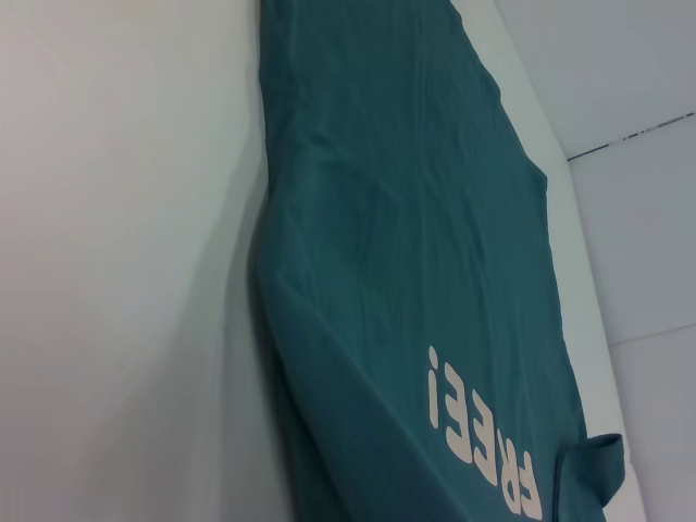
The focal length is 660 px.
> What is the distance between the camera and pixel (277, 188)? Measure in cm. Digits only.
27.7
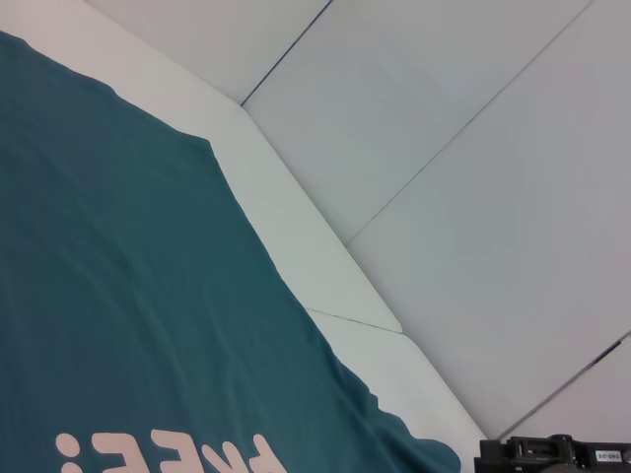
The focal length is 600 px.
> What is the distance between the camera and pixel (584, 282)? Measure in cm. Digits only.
80.6
